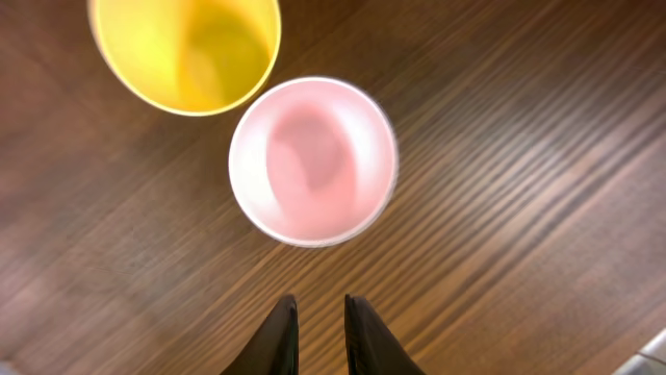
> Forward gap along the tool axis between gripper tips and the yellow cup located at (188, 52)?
15.9 centimeters.
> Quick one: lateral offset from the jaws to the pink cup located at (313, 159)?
1.2 centimeters to the left.
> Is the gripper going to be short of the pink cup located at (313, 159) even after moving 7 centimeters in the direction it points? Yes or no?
Yes.
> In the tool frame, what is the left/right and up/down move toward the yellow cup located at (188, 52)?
9.2 centimeters to the left, 6.0 centimeters up.
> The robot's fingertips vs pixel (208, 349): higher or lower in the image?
Higher.
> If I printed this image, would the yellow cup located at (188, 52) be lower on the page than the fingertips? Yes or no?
No.
